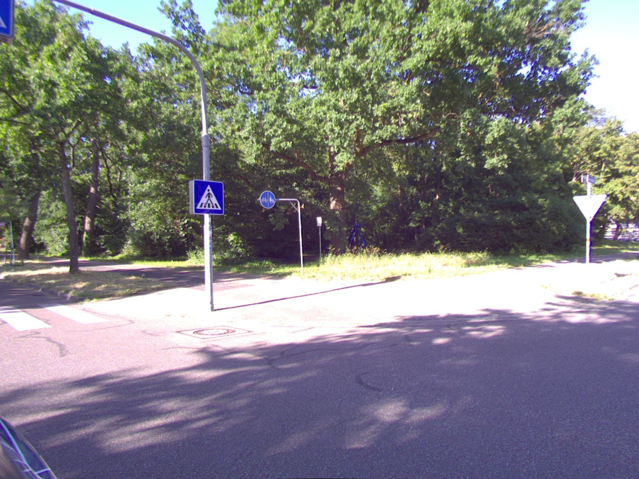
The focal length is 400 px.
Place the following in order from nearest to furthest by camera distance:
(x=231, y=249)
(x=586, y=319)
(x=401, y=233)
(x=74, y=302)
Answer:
1. (x=586, y=319)
2. (x=74, y=302)
3. (x=231, y=249)
4. (x=401, y=233)

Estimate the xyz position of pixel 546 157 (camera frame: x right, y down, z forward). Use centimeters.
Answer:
(1054, -368, 1830)

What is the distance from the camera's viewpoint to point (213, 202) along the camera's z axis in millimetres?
9132

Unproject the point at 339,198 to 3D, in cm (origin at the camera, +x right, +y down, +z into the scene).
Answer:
(118, -239, 2364)

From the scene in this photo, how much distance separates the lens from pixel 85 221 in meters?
36.9

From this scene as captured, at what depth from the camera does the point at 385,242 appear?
42.7 metres

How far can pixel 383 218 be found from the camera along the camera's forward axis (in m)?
42.6

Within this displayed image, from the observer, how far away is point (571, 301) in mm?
9741

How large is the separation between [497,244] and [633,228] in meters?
71.0

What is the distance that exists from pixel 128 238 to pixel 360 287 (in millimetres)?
24720

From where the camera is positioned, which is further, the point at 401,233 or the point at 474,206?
the point at 401,233

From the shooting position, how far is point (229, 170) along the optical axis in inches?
782

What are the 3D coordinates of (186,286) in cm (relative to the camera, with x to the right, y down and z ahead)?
(-449, 155, 1356)

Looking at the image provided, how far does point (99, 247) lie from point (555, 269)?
1529 inches

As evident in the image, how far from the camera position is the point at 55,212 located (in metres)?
35.9

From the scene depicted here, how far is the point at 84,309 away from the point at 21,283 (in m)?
8.50

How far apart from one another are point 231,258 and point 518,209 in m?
20.0

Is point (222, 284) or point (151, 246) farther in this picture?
point (151, 246)

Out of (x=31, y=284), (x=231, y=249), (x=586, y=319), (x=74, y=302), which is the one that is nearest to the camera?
(x=586, y=319)

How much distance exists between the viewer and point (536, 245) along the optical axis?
25.9 meters

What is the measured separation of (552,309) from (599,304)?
5.55 ft

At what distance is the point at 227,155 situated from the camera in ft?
68.8
